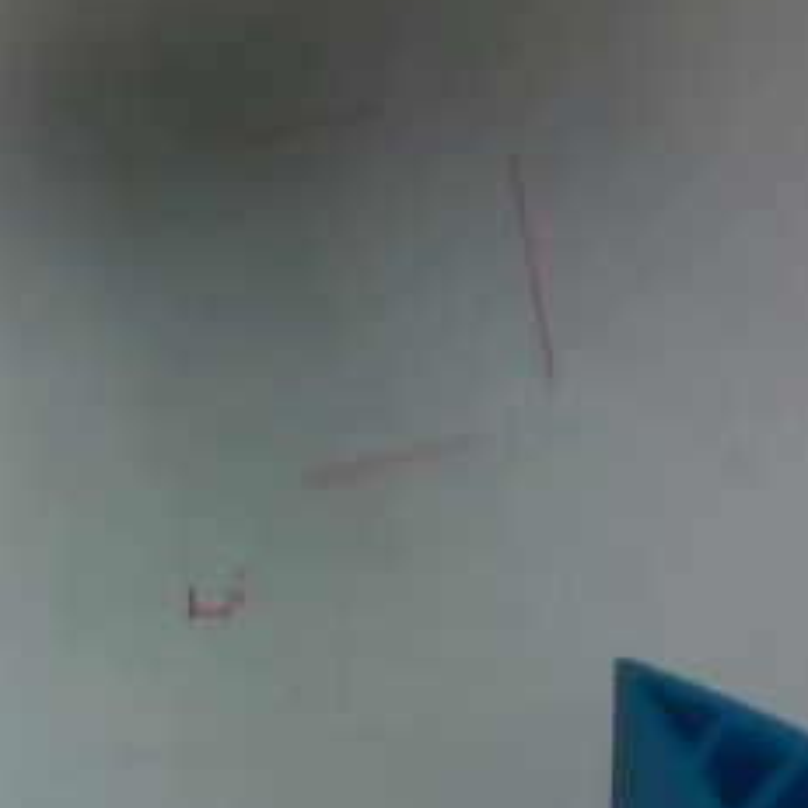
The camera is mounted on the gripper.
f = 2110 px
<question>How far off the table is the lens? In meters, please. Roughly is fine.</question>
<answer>It's 0.38 m up.</answer>
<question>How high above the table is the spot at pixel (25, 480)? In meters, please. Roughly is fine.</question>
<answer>It's 0.00 m up.</answer>
